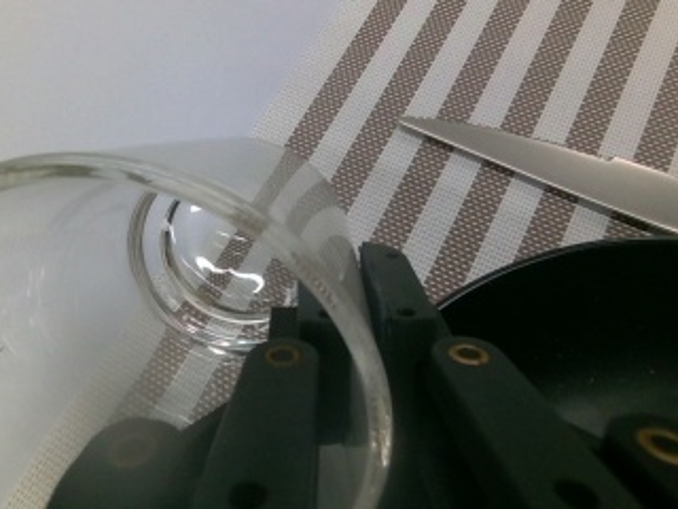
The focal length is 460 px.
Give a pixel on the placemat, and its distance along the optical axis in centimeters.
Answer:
[496, 85], 18.0 centimeters

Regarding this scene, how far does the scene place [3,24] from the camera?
0.20 metres

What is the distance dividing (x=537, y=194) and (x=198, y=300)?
0.12 m

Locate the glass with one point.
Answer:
[73,319]

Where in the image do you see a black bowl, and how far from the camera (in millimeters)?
[623, 340], 133 millimeters

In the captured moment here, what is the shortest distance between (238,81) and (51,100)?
0.08 metres

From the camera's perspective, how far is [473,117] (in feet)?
0.58

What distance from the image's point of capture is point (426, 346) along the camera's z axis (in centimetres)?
7.8

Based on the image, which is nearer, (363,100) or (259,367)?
(259,367)

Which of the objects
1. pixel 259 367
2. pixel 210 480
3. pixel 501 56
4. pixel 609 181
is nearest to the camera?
pixel 210 480

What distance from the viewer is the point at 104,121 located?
7.13 inches

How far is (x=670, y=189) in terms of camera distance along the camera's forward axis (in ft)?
0.53

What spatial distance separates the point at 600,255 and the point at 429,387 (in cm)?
8.2

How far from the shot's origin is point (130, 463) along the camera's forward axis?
0.170 feet

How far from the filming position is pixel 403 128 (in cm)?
17.5

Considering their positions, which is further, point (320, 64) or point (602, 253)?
point (320, 64)

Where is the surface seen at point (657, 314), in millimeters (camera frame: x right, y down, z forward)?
(87, 17, 132)

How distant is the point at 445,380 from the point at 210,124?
0.15 m

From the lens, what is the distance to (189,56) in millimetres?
190

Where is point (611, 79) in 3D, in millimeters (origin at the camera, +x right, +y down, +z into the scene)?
(102, -66, 179)

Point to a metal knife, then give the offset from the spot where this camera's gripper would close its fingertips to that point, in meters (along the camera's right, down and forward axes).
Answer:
(571, 168), offset (0.079, -0.036, 0.053)
